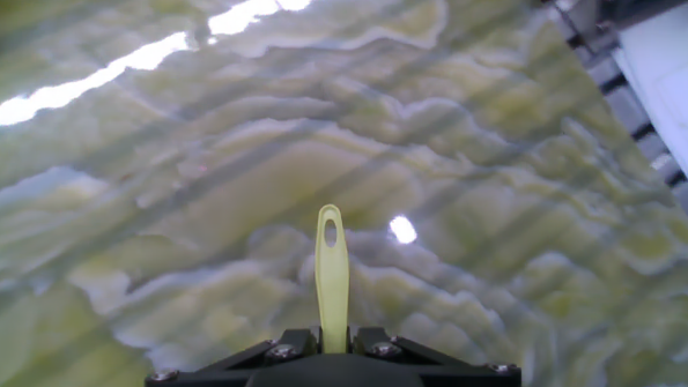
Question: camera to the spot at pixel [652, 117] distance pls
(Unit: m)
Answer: ~0.367 meters

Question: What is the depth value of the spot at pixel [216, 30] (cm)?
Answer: ~30.7 centimeters

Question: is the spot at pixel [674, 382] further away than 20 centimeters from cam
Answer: yes

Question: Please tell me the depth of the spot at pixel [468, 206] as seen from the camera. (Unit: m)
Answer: ~0.319 meters

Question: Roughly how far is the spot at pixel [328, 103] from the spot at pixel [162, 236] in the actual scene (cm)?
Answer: ~12.2 centimeters

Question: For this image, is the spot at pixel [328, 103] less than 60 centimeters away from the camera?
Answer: yes

